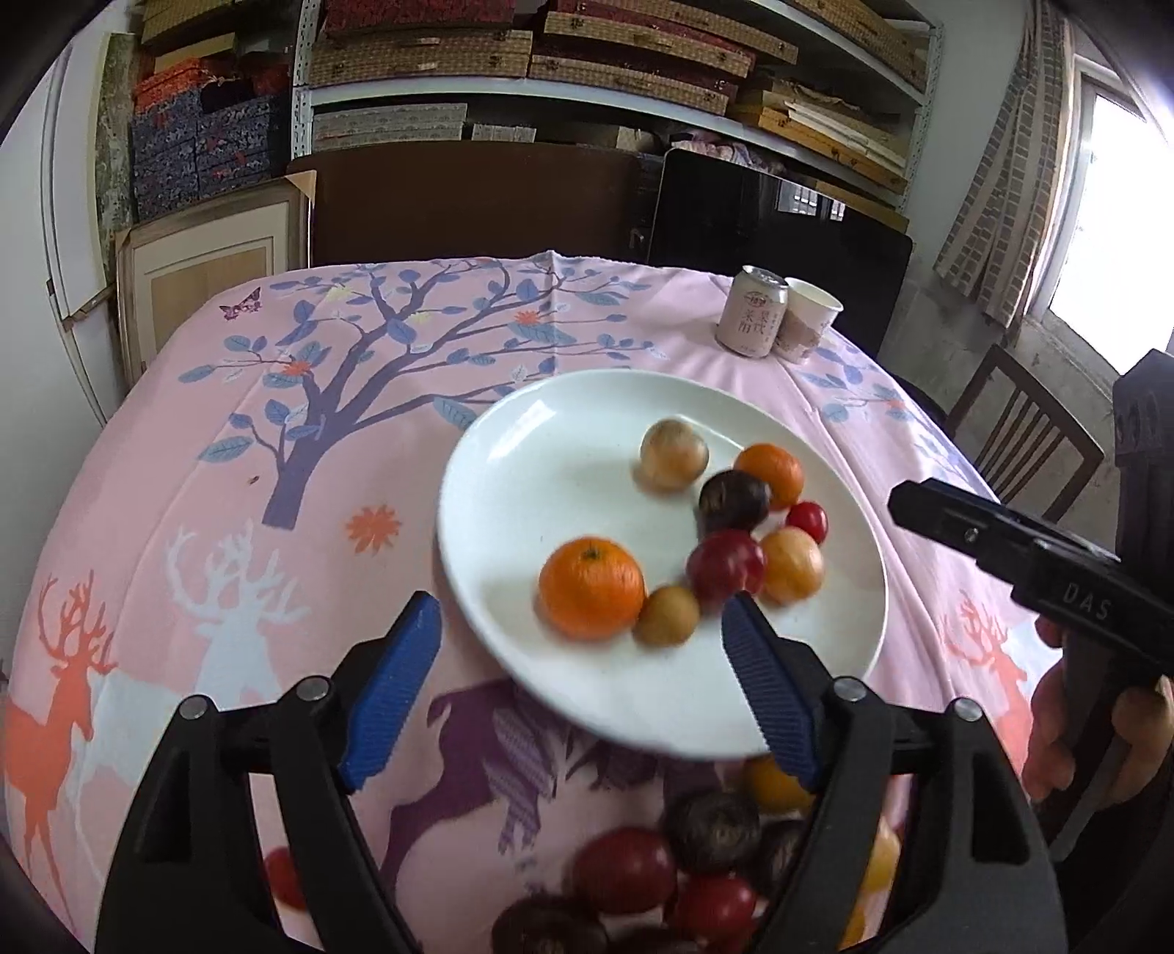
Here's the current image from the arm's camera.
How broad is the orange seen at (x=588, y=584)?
~4.6 cm
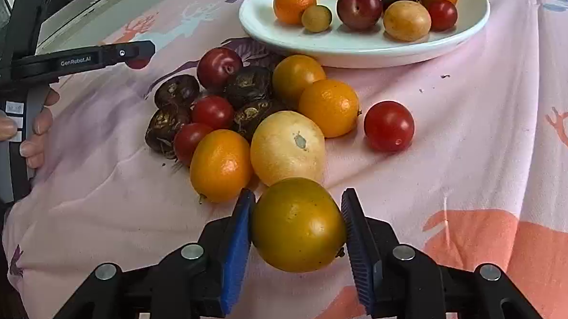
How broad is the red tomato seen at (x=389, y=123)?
~2.9 cm
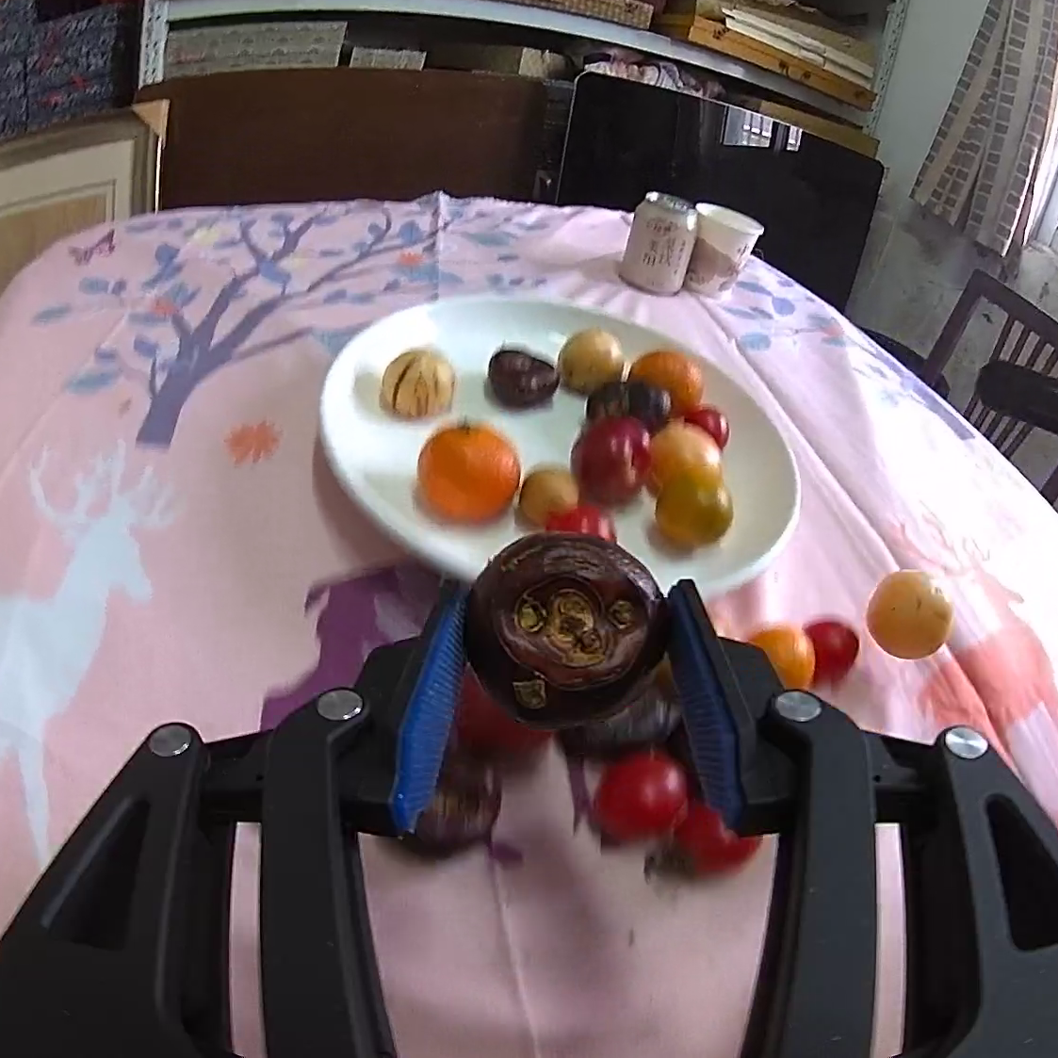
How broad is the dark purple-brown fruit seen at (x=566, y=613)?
~3.9 cm
